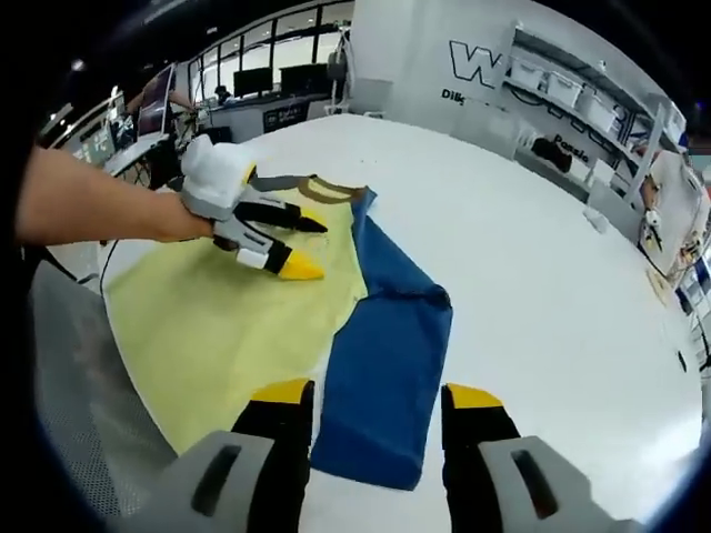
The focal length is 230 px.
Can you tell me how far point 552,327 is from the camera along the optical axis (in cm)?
24.3

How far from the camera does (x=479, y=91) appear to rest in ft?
5.25

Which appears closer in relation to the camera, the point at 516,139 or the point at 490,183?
the point at 490,183

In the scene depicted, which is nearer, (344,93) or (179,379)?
(179,379)

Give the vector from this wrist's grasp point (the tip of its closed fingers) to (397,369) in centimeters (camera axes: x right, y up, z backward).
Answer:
(1.4, -2.8, -7.5)

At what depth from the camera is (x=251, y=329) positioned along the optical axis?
0.21 meters

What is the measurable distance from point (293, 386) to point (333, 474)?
114mm

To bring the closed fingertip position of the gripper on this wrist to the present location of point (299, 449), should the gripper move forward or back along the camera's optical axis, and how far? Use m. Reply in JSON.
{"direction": "back", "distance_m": 0.067}

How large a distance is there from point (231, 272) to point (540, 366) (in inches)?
15.36

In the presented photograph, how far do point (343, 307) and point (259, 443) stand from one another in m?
0.18

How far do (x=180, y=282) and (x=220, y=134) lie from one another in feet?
8.44

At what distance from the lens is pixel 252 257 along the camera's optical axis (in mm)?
217

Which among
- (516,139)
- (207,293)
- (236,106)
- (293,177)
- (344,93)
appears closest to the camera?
(207,293)

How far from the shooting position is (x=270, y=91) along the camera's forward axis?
204.7 cm

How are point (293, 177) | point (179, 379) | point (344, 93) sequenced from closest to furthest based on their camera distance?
point (179, 379), point (293, 177), point (344, 93)

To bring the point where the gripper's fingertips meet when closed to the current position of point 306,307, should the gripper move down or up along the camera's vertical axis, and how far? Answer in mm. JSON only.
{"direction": "up", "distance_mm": 26}

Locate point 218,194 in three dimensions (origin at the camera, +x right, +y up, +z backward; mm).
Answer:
(-140, 77, -175)

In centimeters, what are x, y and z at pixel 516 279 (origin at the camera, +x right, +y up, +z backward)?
(21.4, -0.1, -29.5)

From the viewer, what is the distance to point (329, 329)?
22.0 cm

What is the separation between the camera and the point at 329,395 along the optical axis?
0.18 metres

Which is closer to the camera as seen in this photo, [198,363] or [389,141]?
[198,363]

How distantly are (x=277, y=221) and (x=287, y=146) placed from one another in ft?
1.46

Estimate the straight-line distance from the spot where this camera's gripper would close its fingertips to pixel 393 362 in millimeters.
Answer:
84

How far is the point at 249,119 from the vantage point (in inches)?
64.44

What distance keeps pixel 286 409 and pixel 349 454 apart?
0.381ft

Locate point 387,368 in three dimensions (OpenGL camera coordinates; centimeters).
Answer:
(1.7, -8.2, -20.3)

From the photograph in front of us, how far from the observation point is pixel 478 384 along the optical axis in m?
0.19
